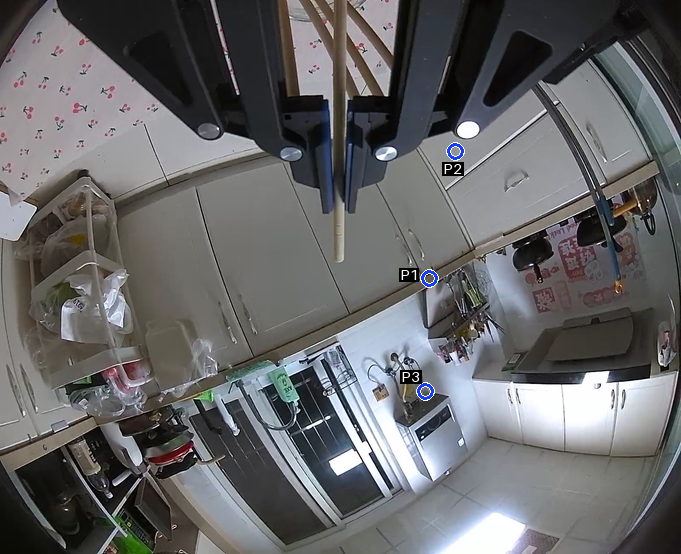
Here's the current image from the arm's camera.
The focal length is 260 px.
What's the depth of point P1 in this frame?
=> approximately 1093 mm
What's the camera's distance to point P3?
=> approximately 1521 mm
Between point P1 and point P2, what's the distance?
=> approximately 633 mm
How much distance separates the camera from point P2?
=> approximately 1087 mm
